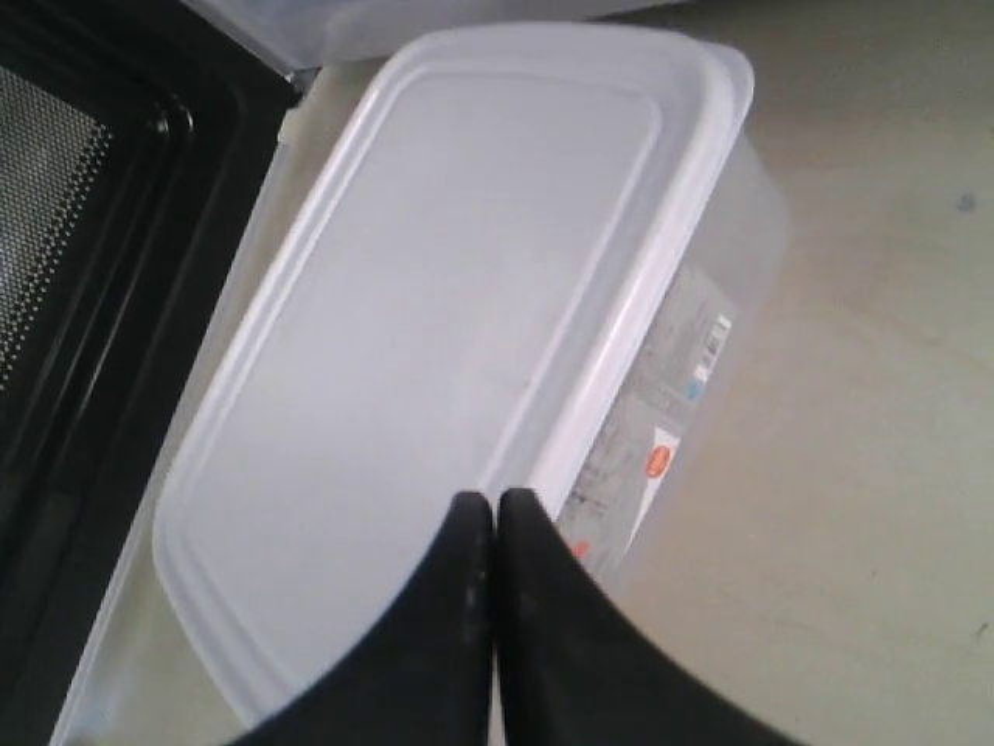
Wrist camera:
<question>Work out how much the end effector should move sideways and vertically to point at the container at (451, 327).</question>
<answer>0.9 centimeters left and 0.9 centimeters up should do it.</answer>
<question>gripper pushed 6 centimeters where it points... still short of the container at (451, 327)? (yes/no)</question>
<answer>Yes</answer>
